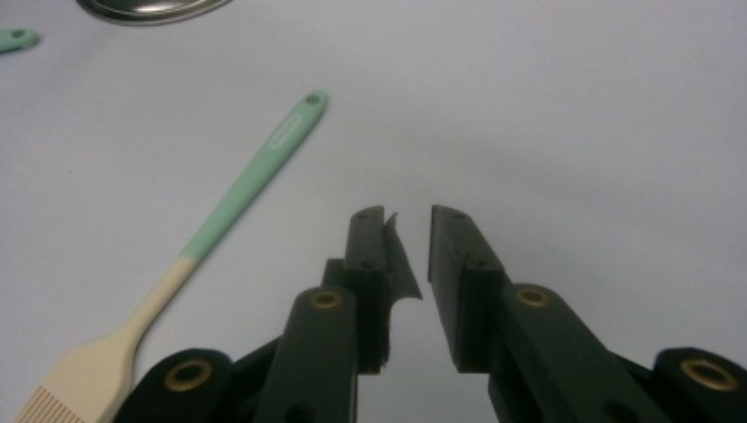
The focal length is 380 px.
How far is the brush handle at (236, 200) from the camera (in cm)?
18.5
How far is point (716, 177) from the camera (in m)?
0.182
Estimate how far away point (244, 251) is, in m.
0.180
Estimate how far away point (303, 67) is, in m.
0.230
